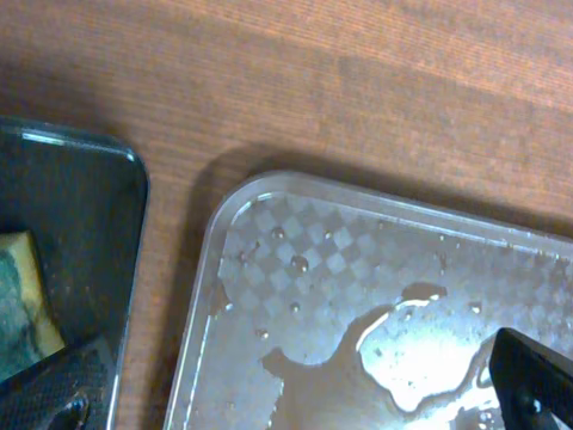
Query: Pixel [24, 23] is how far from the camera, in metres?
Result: 0.223 m from the camera.
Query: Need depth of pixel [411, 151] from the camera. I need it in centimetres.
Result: Roughly 26.3 cm.
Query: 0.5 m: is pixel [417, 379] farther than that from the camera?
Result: no
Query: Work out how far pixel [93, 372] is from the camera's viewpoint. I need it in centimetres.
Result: 8.8 cm or so.
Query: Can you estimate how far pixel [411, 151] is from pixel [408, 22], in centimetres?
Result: That's roughly 8.6 cm.
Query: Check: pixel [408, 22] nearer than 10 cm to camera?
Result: no
